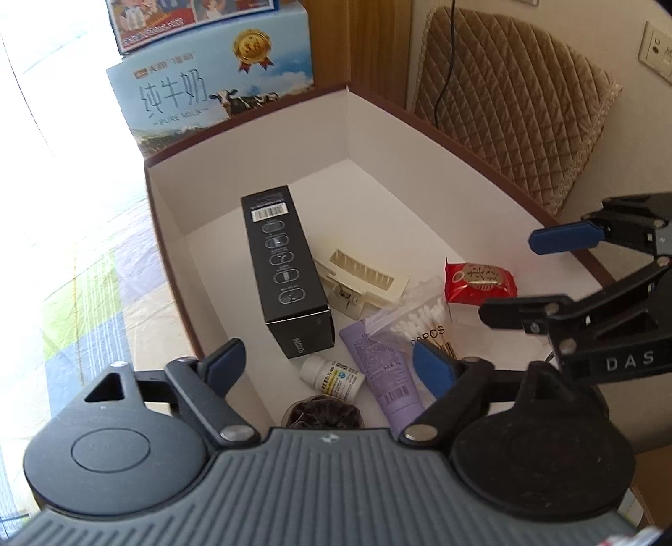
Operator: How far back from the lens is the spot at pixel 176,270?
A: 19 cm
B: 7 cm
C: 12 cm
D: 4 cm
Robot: A
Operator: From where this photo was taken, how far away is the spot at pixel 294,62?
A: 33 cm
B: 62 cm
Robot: A
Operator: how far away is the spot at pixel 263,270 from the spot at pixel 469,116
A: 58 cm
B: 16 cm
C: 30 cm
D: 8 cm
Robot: A
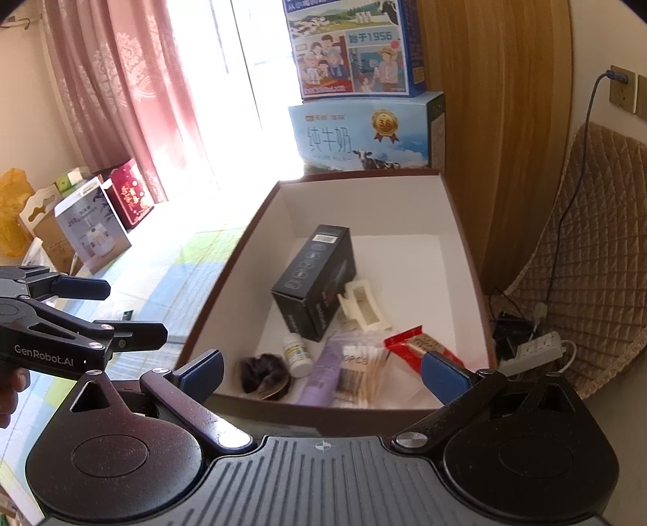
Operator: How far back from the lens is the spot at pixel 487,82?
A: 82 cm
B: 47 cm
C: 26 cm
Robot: B
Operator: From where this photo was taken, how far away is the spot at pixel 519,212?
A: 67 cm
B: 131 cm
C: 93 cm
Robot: A
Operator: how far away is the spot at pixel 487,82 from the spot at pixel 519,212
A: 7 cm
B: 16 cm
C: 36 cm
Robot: C
